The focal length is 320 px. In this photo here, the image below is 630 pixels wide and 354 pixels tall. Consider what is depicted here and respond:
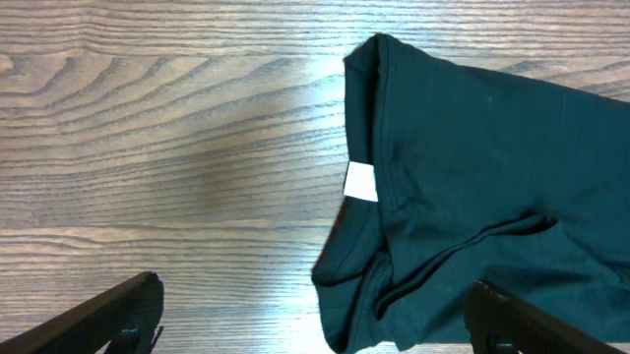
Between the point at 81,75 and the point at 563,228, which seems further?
the point at 563,228

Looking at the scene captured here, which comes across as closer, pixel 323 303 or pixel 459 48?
pixel 459 48

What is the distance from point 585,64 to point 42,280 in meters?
0.450

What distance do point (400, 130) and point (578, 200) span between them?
0.517 ft

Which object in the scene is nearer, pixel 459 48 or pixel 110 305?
pixel 110 305

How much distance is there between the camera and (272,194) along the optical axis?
0.802 ft

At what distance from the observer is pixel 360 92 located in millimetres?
232

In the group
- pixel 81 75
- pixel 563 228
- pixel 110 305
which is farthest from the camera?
pixel 563 228

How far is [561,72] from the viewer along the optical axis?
0.787 feet

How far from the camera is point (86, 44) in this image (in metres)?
0.217

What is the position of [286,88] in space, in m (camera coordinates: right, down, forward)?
(-0.021, -0.065, 0.230)

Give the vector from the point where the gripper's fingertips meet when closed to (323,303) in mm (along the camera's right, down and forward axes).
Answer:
(7, 68, 163)

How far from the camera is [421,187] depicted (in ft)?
0.795

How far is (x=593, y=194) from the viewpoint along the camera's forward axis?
0.829ft

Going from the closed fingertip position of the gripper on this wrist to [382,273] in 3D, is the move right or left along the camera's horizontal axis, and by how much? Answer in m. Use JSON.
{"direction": "right", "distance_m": 0.053}

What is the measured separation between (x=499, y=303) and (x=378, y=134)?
0.551 feet

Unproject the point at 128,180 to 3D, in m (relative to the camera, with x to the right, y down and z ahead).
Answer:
(-0.140, 0.002, 0.236)

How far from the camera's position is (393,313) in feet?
0.834

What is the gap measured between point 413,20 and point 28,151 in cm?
29.3

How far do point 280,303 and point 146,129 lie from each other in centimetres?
17.0

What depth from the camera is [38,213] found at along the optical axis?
23.7cm

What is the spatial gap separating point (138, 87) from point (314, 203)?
152mm

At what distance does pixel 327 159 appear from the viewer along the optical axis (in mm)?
242

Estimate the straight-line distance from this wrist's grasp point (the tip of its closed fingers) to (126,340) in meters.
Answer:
0.050

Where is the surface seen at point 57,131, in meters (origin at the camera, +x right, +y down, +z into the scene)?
(-0.185, -0.033, 0.226)

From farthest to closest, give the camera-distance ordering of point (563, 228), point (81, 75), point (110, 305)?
point (563, 228), point (81, 75), point (110, 305)

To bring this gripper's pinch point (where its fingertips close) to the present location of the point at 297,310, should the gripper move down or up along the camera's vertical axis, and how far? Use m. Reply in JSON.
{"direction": "down", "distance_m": 0.076}
